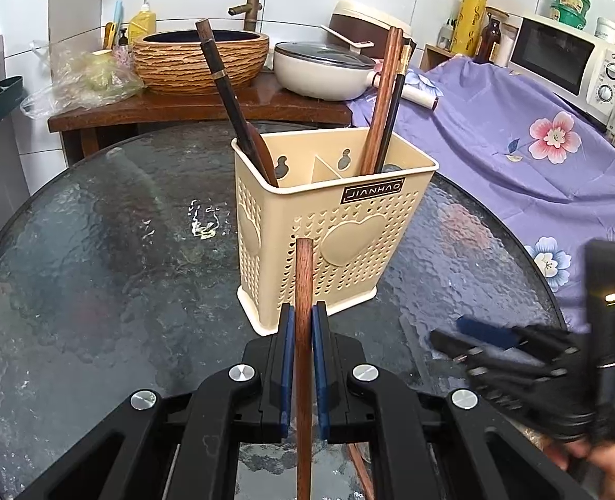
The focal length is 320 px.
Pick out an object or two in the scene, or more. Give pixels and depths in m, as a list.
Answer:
- holder (332,243): 0.221 m
- chopstick (303,399): 0.121 m

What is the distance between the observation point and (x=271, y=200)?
17.2 cm

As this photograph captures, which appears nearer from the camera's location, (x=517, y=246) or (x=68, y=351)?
(x=68, y=351)

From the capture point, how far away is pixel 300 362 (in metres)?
0.121

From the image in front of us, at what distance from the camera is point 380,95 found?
250 mm

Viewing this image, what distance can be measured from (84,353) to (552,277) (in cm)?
82.3

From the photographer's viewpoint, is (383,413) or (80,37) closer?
(383,413)

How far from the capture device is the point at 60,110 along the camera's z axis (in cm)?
56.2

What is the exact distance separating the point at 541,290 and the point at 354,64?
658mm

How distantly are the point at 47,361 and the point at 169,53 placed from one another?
67.9 cm

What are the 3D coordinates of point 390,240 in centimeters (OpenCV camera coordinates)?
(7.0, -0.8, 26.5)

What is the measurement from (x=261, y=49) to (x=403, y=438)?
2.840 ft

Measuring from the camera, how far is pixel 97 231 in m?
0.331

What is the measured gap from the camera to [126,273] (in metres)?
0.297

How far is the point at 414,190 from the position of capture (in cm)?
23.0

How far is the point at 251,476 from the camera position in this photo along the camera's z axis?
18.6 cm

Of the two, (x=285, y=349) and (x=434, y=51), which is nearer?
(x=285, y=349)

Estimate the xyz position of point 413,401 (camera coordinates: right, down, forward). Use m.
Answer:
(0.026, 0.038, 0.070)
